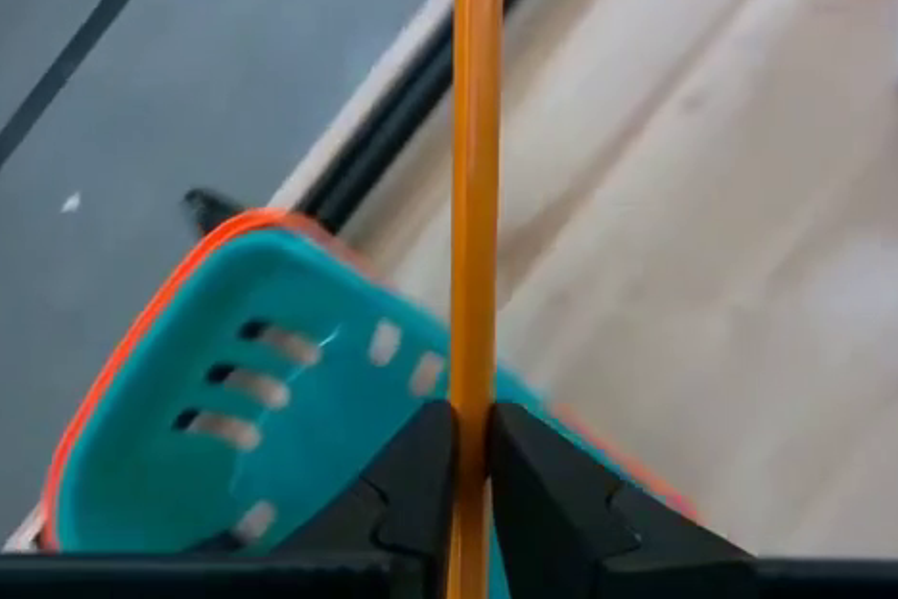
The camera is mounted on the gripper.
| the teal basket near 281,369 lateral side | Left. |
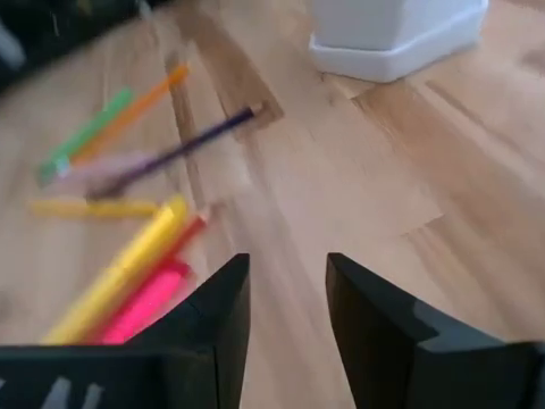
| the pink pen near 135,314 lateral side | Left. |
